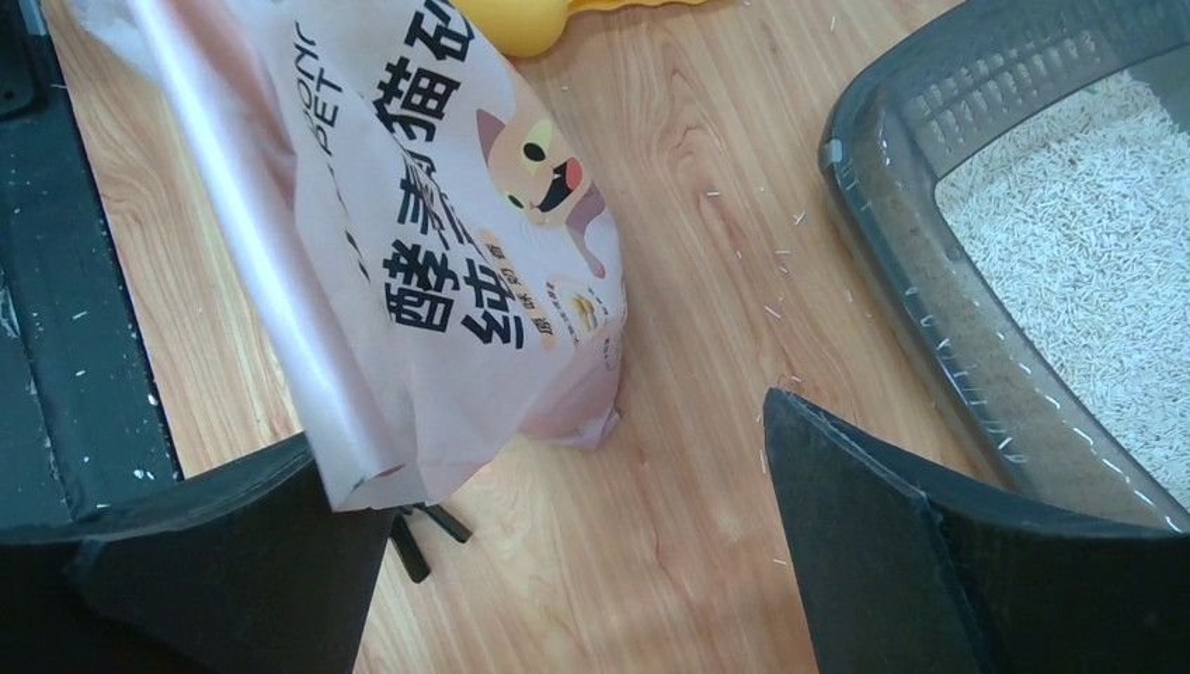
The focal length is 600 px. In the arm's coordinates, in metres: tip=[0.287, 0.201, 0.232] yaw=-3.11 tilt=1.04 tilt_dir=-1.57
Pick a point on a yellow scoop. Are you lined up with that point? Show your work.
Yellow scoop: pixel (531, 35)
Where the gripper would land if it went straight down: (564, 421)
Offset right in the picture ≈ -0.021 m
Offset up in the picture ≈ 0.230 m
Picture right, in the arm's axes = (cos(yaw), sin(yaw)) = (cos(-3.11), sin(-3.11)) = (-1.000, -0.032)
Picture up, in the arm's axes = (-sin(yaw), cos(yaw)) = (0.032, -1.000)
Move = offset right × picture right + offset up × picture up = -0.021 × (-1.000, -0.032) + 0.230 × (0.032, -1.000) = (0.028, -0.229) m
Goal = tip + move = (0.287, 0.201) + (0.028, -0.229) = (0.315, -0.028) m
Length of the move = √(0.028² + (-0.229)²) = 0.231 m
Lined up (within 0.02 m)? 0.231 ≥ 0.02, so no
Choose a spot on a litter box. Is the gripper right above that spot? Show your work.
Litter box: pixel (994, 70)
Where the gripper would land if it went straight down: (564, 421)
Offset right in the picture ≈ 0.229 m
Offset up in the picture ≈ 0.182 m
Picture right, in the arm's axes = (cos(yaw), sin(yaw)) = (cos(-3.11), sin(-3.11)) = (-1.000, -0.032)
Picture up, in the arm's axes = (-sin(yaw), cos(yaw)) = (0.032, -1.000)
Move = offset right × picture right + offset up × picture up = 0.229 × (-1.000, -0.032) + 0.182 × (0.032, -1.000) = (-0.223, -0.189) m
Goal = tip + move = (0.287, 0.201) + (-0.223, -0.189) = (0.064, 0.012) m
Length of the move = √((-0.223)² + (-0.189)²) = 0.292 m
Lined up (within 0.02 m)? 0.292 ≥ 0.02, so no
